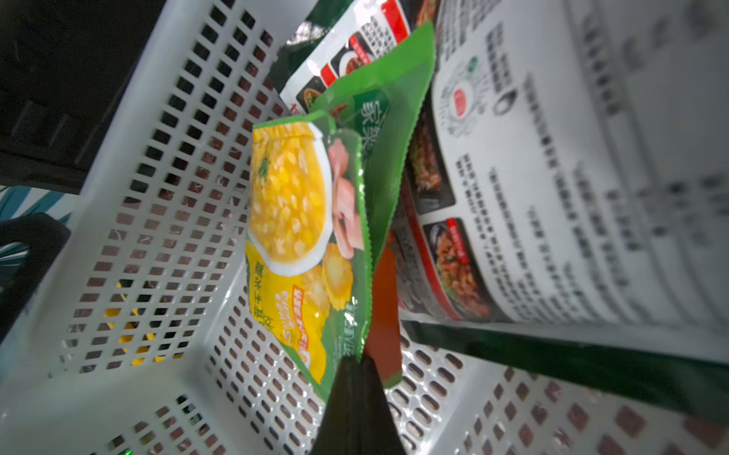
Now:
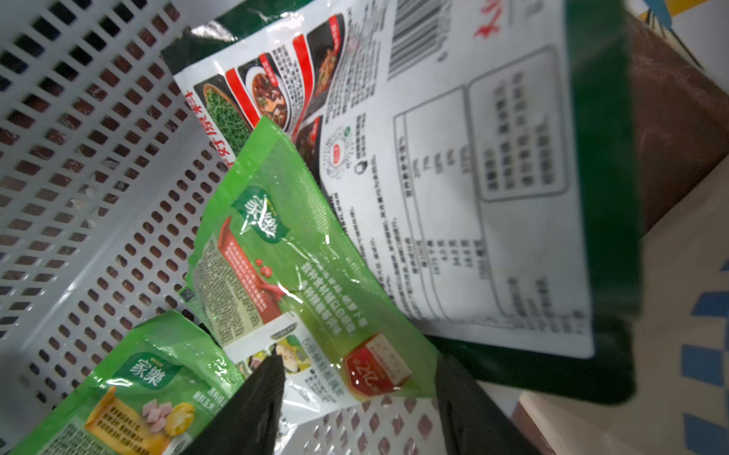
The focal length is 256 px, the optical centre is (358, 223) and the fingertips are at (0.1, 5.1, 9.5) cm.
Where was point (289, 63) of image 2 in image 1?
[379, 33]
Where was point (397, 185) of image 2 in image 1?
[584, 102]
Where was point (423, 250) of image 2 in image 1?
[656, 204]
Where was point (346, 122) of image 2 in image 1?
[468, 54]
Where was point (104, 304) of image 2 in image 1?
[249, 308]
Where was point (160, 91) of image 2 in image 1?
[266, 115]
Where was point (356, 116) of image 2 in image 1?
[485, 35]
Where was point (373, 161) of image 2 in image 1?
[527, 85]
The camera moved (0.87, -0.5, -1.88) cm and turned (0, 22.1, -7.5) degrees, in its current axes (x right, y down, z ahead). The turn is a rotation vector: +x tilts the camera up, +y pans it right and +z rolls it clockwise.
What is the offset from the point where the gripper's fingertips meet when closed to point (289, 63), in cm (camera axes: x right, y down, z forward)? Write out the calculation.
Same point in image 1: (379, 33)
Lens distortion: small
Corrected for the turn = (379, 33) rotated by (0, -22.1, 7.5) degrees = (304, 26)
Parallax in y = 26 − 63 = -37 px
Pixels from centre = 26 − 223 = -197 px
Depth = (focal length × move down − pixels from centre × move ahead) ÷ parallax = (256 × (-0.5) − (-197) × (-1.88)) ÷ (-37) = (-128 − 370.36) ÷ (-37) = -498.36 ÷ (-37) = 13.5 cm
Right of the camera ≈ -3.6 cm
Down from the camera ≈ -7.9 cm
Offset = (right, down, depth) − fingertips = (-3.6, -7.9, 13.5) − (0.1, 5.1, 9.5) = (-3.7, -13.0, 4.0) cm
If I closed now, would that point be between the fingertips? no
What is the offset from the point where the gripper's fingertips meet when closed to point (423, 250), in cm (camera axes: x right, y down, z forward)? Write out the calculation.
Same point in image 1: (656, 204)
Lens distortion: small
Corrected for the turn = (656, 204) rotated by (0, -22.1, 7.5) degrees = (490, 232)
Parallax in x = 490 − 423 = 67 px
Pixels from centre = 490 − 358 = 132 px
Depth = (focal length × move right − pixels from centre × move ahead) ÷ parallax = (256 × 0.87 − 132 × (-1.88)) ÷ 67 = (222.72 − (-248.16)) ÷ 67 = 470.88 ÷ 67 = 7.0 cm
Right of the camera = (x − centre x) × depth ÷ focal length = (423 − 358) × 7.0 ÷ 256 = 1.8 cm
Down from the camera = (y − centre y) × depth ÷ focal length = (250 − 223) × 7.0 ÷ 256 = 0.7 cm
Offset = (right, down, depth) − fingertips = (1.8, 0.7, 7.0) − (0.1, 5.1, 9.5) = (1.7, -4.4, -2.5) cm
If I closed now, would that point be between the fingertips? no
